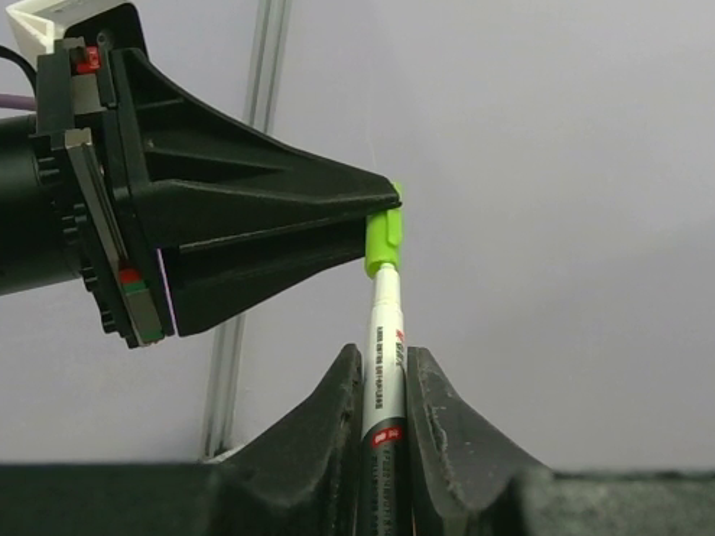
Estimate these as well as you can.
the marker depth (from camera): 14.1 cm
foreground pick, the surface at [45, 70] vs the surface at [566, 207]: the surface at [45, 70]
